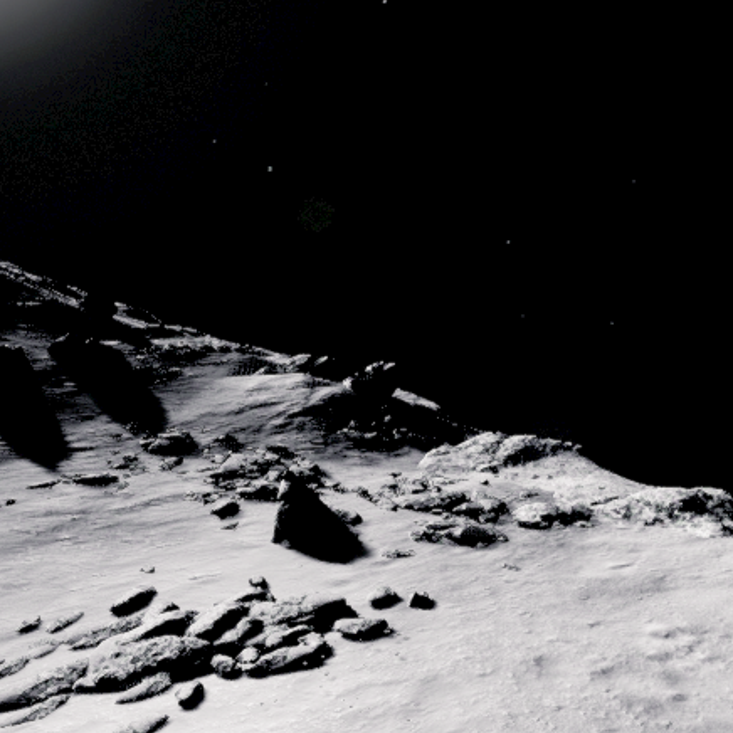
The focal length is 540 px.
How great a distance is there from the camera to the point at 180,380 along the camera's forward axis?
44.0m

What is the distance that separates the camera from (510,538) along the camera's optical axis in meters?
18.8

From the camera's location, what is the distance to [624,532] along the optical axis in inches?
760

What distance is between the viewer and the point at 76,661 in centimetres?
1231

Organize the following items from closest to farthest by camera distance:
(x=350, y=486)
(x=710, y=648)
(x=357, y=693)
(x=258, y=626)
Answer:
1. (x=357, y=693)
2. (x=710, y=648)
3. (x=258, y=626)
4. (x=350, y=486)

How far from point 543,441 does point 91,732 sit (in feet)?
89.2

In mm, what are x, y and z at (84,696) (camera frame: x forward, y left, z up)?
(11219, 5141, -6090)

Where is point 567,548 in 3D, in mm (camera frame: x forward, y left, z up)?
(17585, -6597, -5926)

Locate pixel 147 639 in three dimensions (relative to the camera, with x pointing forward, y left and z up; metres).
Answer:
(12.68, 4.61, -5.81)

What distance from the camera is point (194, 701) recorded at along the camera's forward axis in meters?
10.4

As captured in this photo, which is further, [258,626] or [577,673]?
[258,626]

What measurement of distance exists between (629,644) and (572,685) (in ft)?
8.05

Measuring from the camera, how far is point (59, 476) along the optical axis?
92.2 feet

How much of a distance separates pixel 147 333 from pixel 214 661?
50.2 metres

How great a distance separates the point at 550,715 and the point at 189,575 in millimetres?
12117

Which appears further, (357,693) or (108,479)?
(108,479)

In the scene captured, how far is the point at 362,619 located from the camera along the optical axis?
41.3ft

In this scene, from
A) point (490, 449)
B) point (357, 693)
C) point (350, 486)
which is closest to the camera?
point (357, 693)

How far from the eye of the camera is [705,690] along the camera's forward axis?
9188 mm

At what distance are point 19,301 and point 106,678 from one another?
56.2 m

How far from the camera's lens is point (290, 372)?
47.4 meters

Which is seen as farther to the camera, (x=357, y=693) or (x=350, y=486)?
(x=350, y=486)

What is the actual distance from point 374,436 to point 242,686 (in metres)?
24.2
